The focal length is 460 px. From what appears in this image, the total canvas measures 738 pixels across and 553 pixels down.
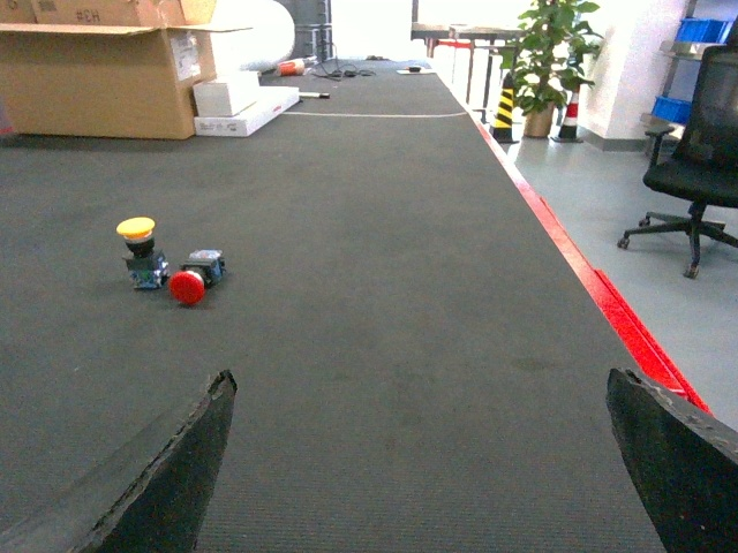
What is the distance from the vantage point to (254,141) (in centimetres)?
114.4

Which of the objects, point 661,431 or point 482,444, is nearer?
point 661,431

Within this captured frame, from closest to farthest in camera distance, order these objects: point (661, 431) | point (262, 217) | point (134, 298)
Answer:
1. point (661, 431)
2. point (134, 298)
3. point (262, 217)

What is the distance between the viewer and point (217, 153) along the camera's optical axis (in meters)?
1.048

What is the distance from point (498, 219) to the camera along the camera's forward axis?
75.6 cm

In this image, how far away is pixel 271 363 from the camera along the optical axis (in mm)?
431

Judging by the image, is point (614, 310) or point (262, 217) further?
point (262, 217)

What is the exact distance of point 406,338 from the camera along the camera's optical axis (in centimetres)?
47.0

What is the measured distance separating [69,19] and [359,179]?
2.571 ft

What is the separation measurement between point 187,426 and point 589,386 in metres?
0.404

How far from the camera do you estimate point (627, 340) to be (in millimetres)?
475

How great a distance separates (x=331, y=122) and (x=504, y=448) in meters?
1.185

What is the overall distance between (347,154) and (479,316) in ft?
2.182

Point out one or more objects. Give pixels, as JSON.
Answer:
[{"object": "office chair", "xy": [692, 161]}]

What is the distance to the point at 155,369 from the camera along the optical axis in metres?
0.423

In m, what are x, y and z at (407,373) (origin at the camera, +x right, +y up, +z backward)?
(0.026, -0.080, -0.421)

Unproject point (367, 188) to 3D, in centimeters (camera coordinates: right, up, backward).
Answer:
(-2.1, 18.3, -87.1)

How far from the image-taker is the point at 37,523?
0.062 meters
